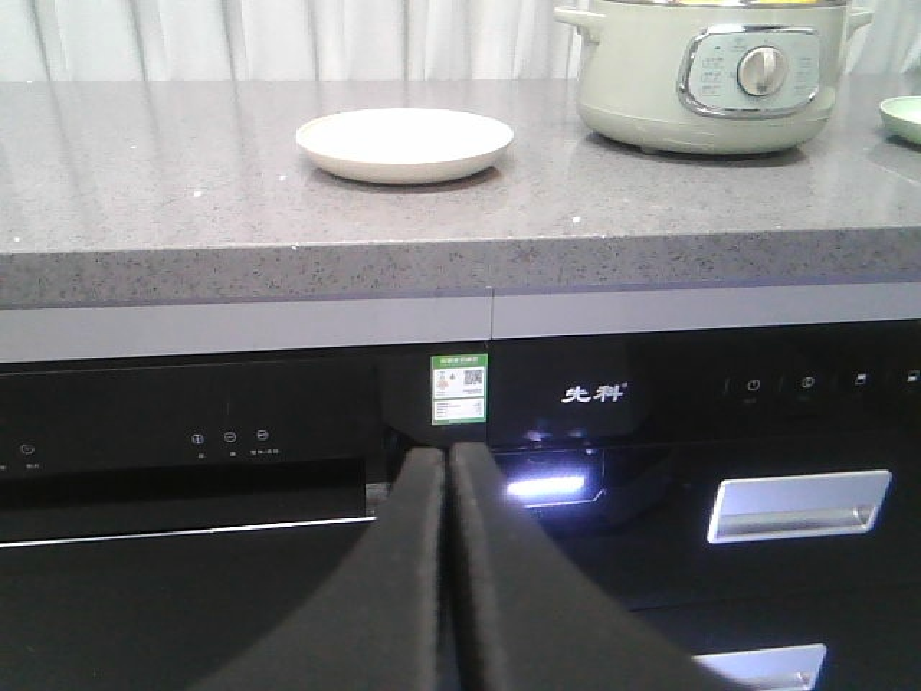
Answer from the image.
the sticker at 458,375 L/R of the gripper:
right
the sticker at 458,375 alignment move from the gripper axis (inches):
right by 0.7, down by 6.9
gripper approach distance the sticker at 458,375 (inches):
15.7
